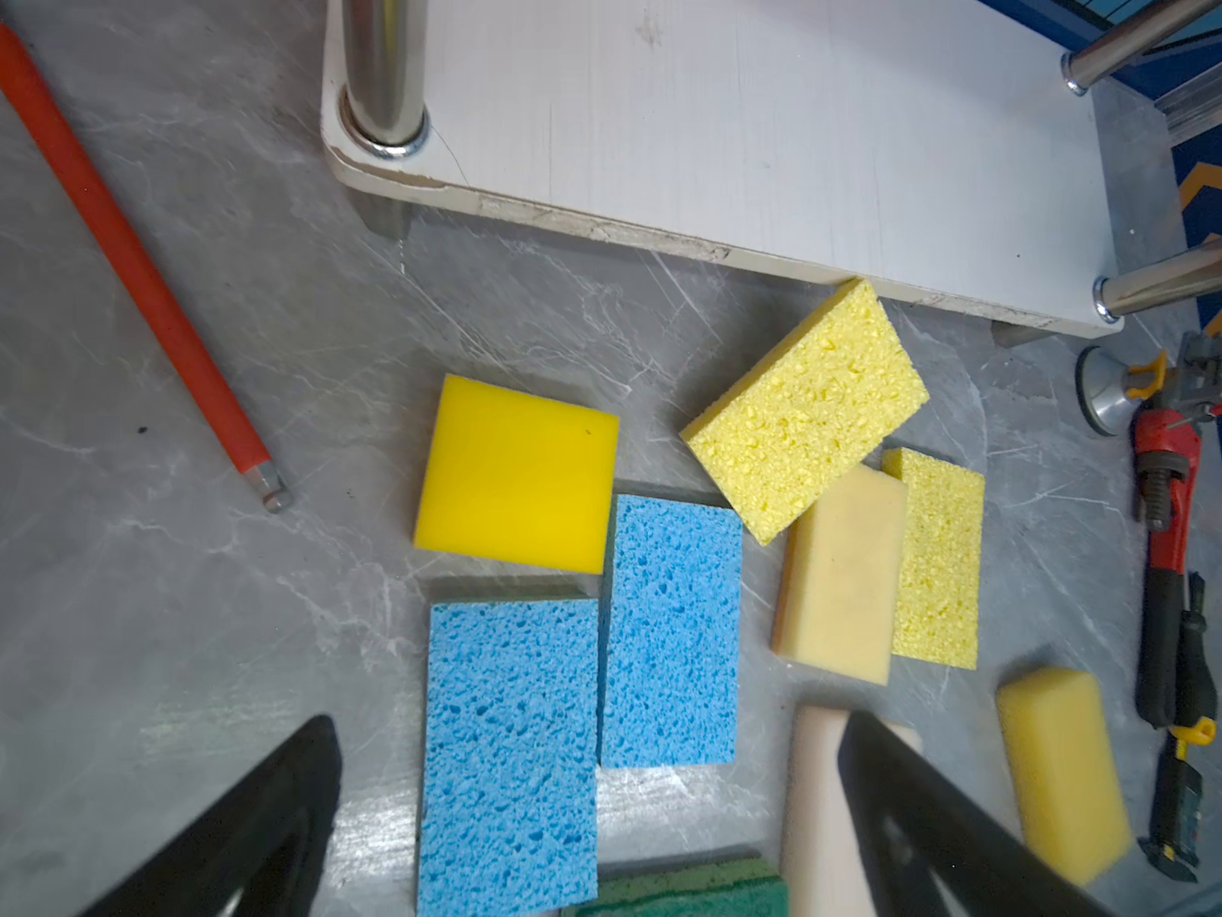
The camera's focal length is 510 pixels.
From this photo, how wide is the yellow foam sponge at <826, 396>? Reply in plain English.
Around 3.1 inches across.
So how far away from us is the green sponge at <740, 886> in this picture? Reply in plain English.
About 9.9 inches from the camera.
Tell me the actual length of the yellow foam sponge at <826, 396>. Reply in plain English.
About 4.7 inches, I think.
